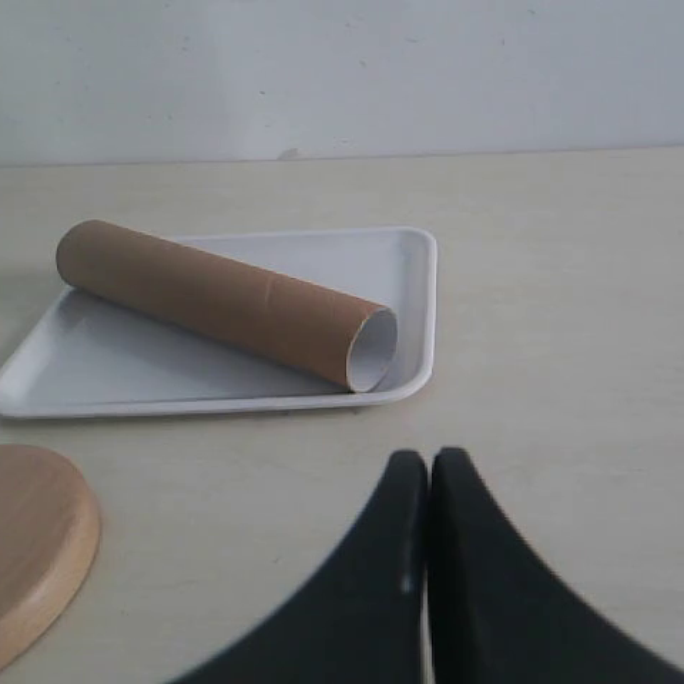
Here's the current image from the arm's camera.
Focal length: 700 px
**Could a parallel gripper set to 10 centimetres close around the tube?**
Yes.

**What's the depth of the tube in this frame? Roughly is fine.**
41 centimetres.

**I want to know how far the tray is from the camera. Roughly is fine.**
52 centimetres.

